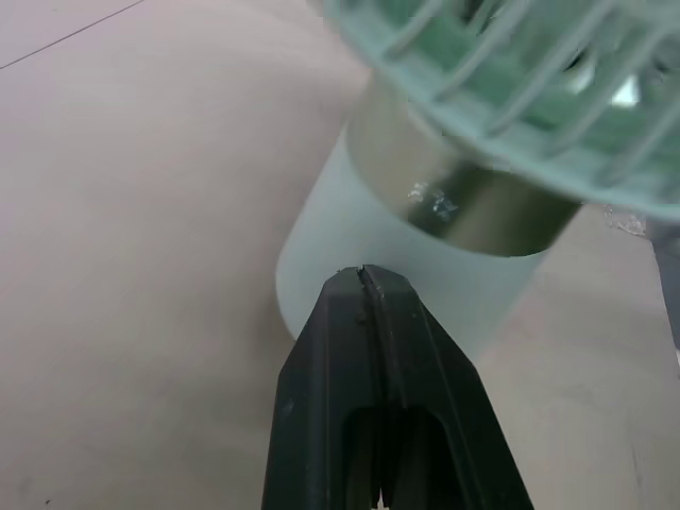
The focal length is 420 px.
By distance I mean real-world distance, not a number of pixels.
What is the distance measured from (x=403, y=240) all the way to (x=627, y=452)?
0.441ft

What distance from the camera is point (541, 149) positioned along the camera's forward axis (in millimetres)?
66

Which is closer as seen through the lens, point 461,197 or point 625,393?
point 461,197

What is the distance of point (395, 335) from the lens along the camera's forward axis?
0.066m

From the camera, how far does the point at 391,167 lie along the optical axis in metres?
0.096

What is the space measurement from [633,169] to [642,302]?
0.625 feet

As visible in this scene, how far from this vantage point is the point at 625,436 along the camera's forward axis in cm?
16.0

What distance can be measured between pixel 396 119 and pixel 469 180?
21 mm

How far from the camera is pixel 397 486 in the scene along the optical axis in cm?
6.3

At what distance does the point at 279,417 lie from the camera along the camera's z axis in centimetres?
6.0

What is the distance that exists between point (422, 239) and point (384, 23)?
0.049 meters

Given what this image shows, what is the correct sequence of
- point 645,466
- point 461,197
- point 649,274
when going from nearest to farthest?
1. point 461,197
2. point 645,466
3. point 649,274

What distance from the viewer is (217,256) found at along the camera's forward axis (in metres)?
0.168

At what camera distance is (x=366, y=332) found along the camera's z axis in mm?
68

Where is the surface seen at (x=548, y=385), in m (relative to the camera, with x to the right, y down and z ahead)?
(0.084, 0.054, 0.167)

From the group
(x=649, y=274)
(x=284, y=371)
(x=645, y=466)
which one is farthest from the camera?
(x=649, y=274)

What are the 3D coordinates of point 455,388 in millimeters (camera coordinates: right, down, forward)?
(17, 20, 62)

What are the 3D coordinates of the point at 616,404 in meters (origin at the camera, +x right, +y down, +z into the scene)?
(0.113, 0.063, 0.168)

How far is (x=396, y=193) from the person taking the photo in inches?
3.82

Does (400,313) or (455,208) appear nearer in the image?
(400,313)

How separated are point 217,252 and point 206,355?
4.6cm

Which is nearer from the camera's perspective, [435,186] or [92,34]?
[435,186]
